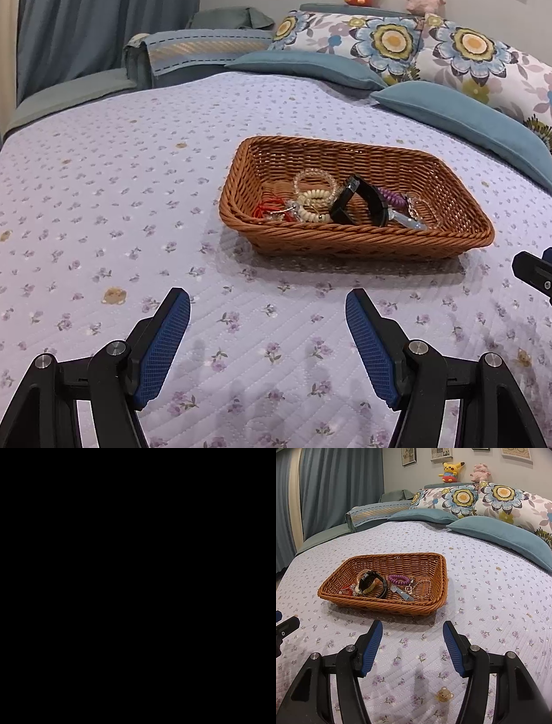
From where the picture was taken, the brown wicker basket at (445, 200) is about thirty-one centimetres away.
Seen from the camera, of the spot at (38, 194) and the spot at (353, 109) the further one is the spot at (353, 109).
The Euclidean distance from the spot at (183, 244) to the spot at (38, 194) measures twenty-eight centimetres.
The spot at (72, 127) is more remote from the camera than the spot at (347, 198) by twenty-eight centimetres.
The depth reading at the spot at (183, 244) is twenty-seven centimetres.
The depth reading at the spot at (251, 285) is twenty-four centimetres.
